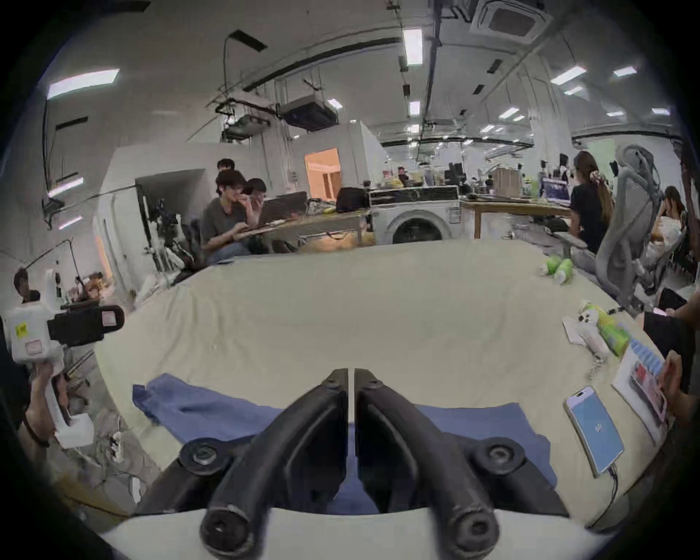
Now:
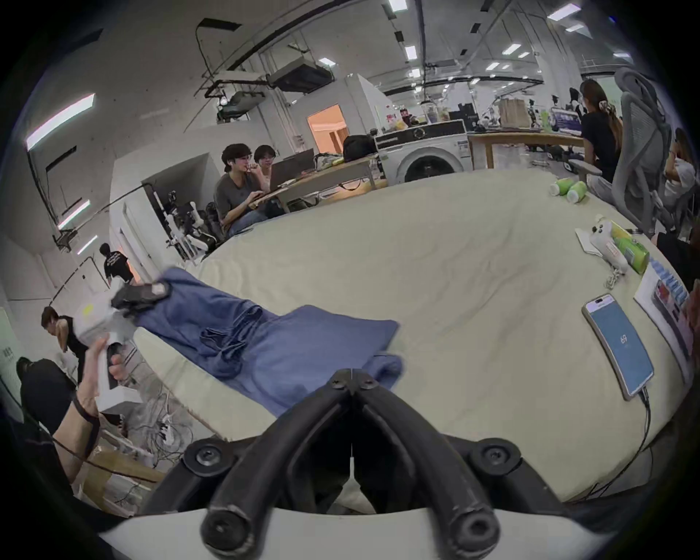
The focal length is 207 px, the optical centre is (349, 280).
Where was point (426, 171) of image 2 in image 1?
[413, 232]
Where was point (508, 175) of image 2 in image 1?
[499, 251]
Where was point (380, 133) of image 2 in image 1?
[374, 188]
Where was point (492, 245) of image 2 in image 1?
[484, 333]
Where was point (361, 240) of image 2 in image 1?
[350, 309]
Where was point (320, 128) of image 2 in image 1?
[315, 168]
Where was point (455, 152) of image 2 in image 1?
[445, 217]
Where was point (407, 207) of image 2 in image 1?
[398, 276]
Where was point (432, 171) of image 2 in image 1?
[419, 233]
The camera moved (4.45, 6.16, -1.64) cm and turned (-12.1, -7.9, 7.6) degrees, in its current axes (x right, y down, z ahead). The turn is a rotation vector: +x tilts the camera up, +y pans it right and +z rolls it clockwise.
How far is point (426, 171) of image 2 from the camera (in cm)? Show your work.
Same point in image 1: (413, 232)
Lens distortion: too large to triangulate
Depth by eye ~ 117.7 cm
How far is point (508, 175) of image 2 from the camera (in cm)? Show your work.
Same point in image 1: (499, 251)
Lens distortion: too large to triangulate
Depth by eye ~ 64.2 cm
